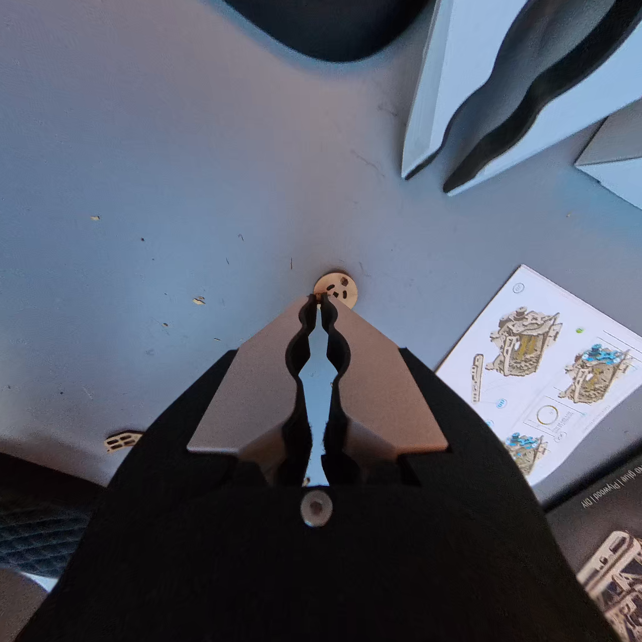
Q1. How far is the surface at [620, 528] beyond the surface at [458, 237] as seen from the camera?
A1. About 5.5 centimeters

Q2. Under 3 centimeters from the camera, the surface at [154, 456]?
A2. No

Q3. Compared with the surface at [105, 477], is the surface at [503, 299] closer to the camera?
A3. Yes

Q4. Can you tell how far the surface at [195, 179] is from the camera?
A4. About 13.7 centimeters

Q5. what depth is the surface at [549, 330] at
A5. About 17.6 centimeters

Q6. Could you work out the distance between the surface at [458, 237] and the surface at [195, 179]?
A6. About 14.4 centimeters

